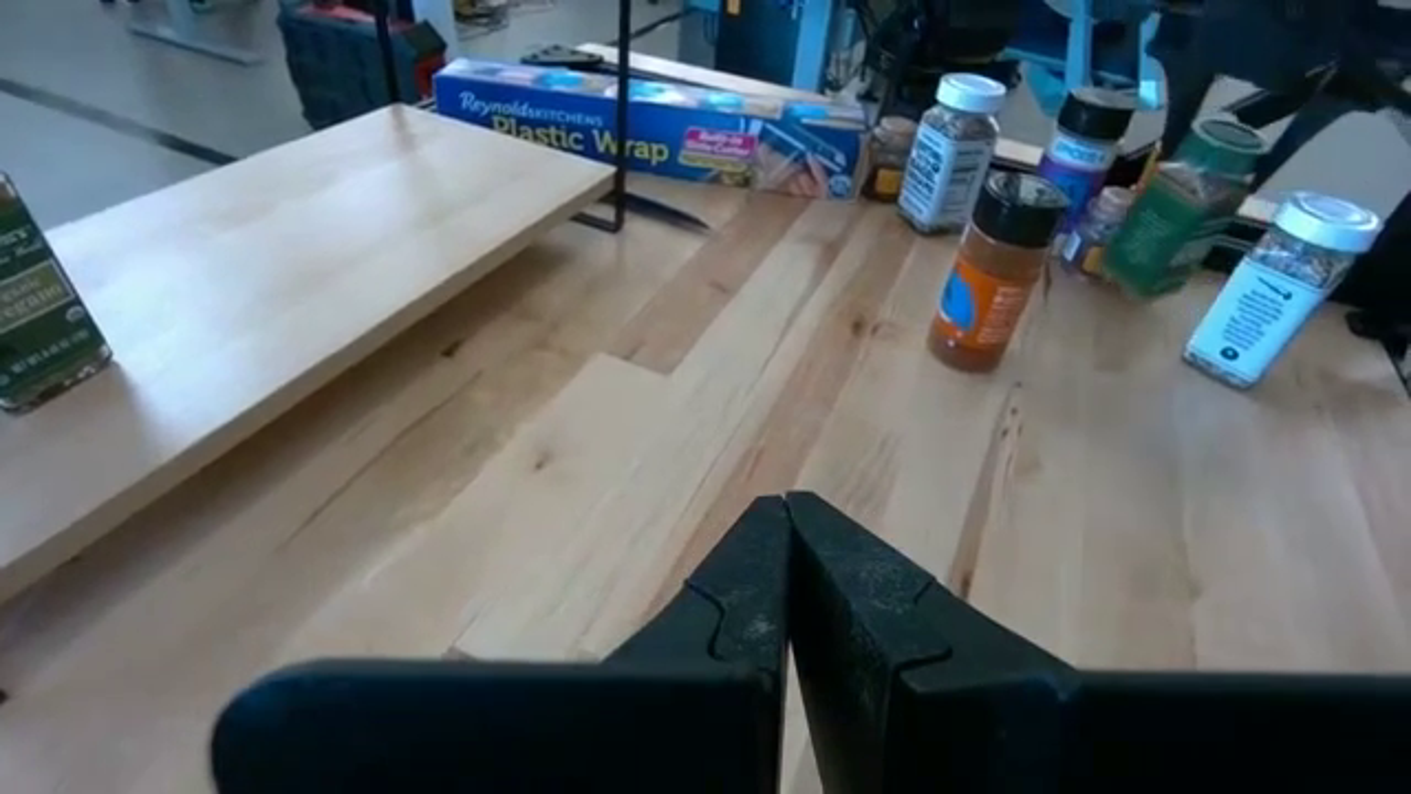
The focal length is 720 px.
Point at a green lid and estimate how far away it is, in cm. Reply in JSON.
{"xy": [1222, 146], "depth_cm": 39.7}
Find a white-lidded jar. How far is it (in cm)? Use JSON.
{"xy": [1326, 230], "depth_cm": 37.0}
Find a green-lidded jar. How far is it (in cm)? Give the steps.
Location: (1193, 197)
Opposite edges: (1126, 292), (1244, 125)
Size in the image = sqrt((1244 - 1126)^2 + (292 - 125)^2) = 204 px
Physical size: about 11.9 cm
Depth = focal length * physical size / size in the image = 720 * 11.9 / 204 = 42.0 cm
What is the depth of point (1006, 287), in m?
0.382
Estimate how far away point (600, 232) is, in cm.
50.4
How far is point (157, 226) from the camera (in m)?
0.377
